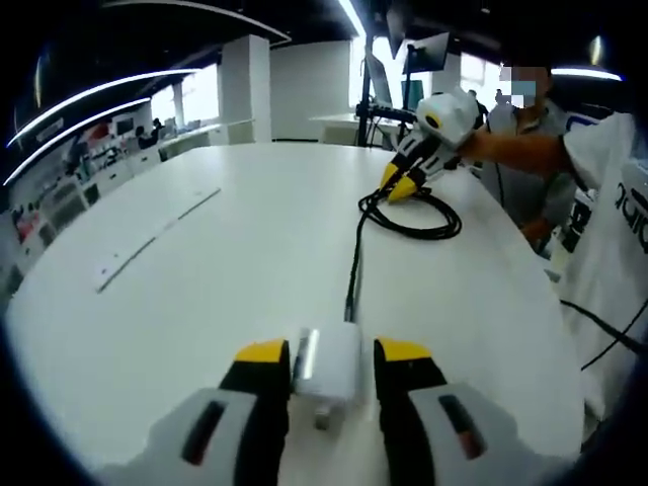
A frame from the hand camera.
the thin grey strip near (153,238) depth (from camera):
9.4 inches.
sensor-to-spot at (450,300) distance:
6.6 inches.
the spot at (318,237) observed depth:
9.6 inches.
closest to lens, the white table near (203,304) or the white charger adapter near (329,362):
The white charger adapter.
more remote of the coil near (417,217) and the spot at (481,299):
The coil near (417,217).
